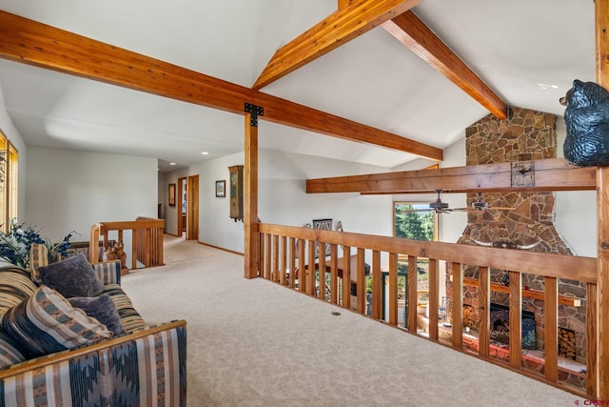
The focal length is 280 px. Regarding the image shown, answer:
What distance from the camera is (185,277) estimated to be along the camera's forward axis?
388 cm

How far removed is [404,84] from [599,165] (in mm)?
3748

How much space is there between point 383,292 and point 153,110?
19.7 feet

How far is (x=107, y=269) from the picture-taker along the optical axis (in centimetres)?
256

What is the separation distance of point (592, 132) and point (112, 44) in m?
3.79

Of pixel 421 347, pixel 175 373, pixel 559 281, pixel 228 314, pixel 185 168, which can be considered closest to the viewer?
pixel 175 373

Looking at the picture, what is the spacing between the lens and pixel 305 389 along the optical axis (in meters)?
1.58

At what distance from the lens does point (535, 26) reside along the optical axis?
9.38 feet

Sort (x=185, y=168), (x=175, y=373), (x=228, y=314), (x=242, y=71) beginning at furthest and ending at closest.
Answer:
1. (x=185, y=168)
2. (x=242, y=71)
3. (x=228, y=314)
4. (x=175, y=373)

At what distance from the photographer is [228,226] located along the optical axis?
21.1 ft

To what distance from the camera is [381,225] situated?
873 cm

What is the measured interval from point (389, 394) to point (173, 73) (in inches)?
139

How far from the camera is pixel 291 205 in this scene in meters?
6.41

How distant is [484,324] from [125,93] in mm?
4597

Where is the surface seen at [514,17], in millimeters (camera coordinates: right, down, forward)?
(2096, -1853, 2818)

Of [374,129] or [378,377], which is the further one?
[374,129]

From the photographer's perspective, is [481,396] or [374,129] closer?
[481,396]

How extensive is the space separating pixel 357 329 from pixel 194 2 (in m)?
3.25

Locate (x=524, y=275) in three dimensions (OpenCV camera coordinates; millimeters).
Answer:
(4730, 1553, 6059)

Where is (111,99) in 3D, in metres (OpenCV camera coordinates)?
(-2.57, -1.38, 3.76)

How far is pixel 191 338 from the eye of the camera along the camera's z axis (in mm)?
2141

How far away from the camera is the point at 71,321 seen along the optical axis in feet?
3.41
